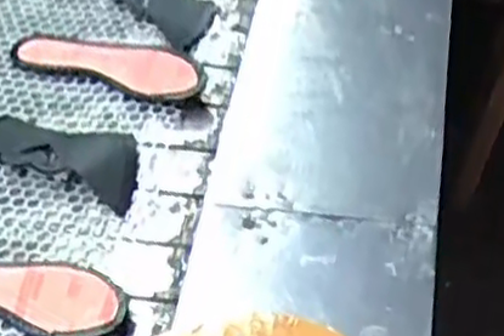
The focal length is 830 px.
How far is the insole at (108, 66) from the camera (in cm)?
95.4
